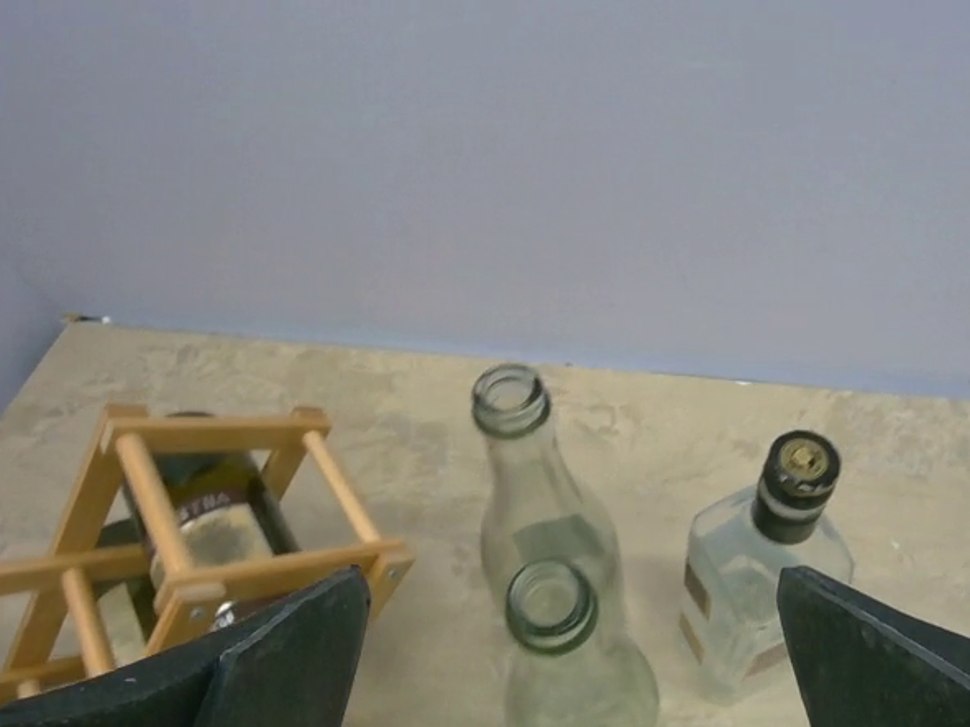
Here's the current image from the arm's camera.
**How far must the jaws travel forward to reach the level of the bottle at (762, 532) in cm? A rough figure will do. Write numbers in words.**
eleven centimetres

**Sideways, where's the bottle at (762, 532) compared to the fingertips in cm? A rough figure will do. Write numbers in words.**
eight centimetres to the right

